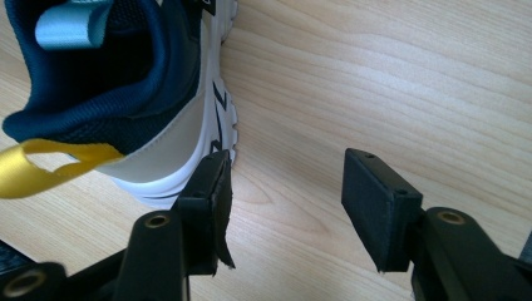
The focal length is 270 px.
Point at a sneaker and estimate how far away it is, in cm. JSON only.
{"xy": [129, 93], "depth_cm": 9.9}
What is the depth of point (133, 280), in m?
0.051
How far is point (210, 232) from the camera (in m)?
0.075
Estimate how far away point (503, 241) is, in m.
0.158
